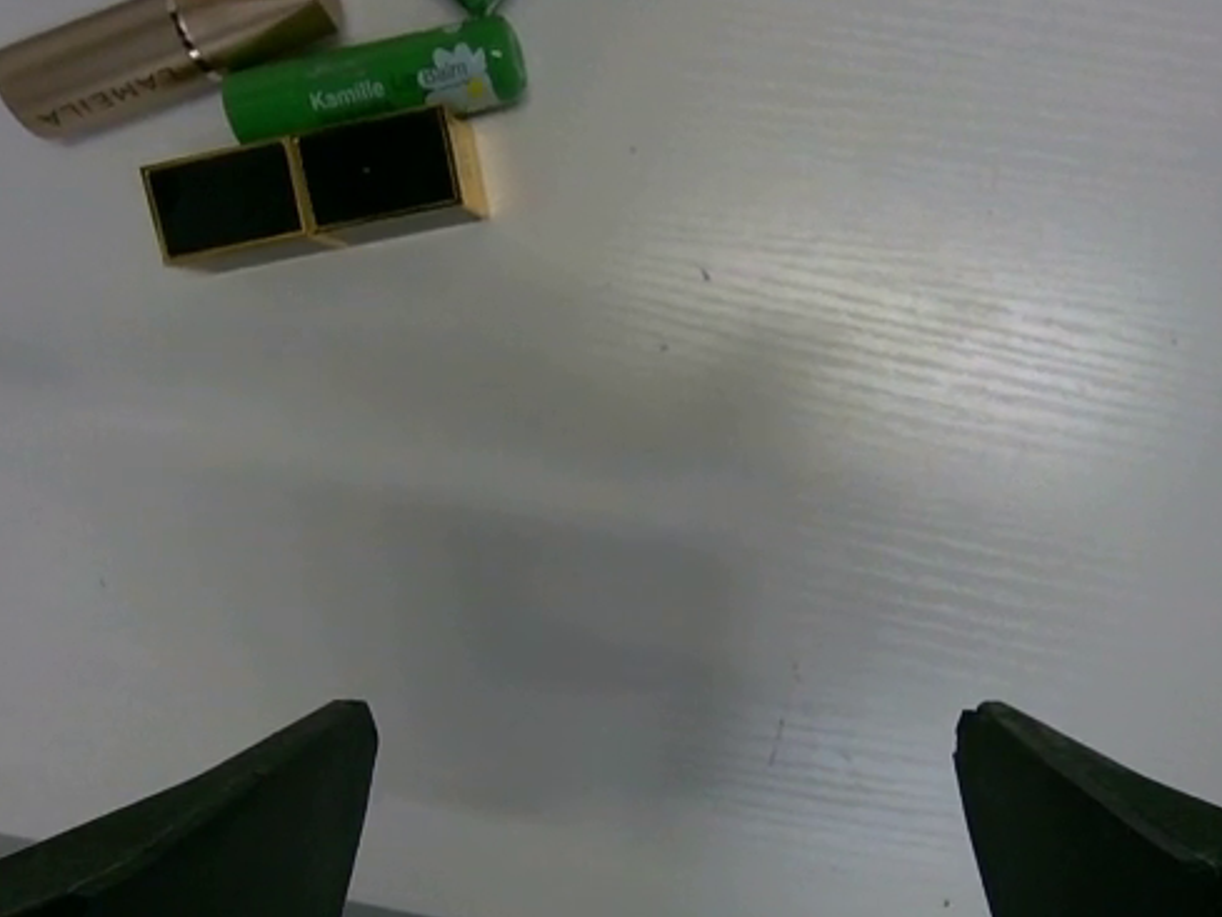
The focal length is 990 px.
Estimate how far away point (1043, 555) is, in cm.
24.9
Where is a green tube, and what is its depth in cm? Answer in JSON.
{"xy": [376, 81], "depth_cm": 22.0}
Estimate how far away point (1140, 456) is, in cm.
24.2
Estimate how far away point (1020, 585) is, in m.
0.251
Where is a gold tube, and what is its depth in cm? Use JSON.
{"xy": [151, 56], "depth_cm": 22.2}
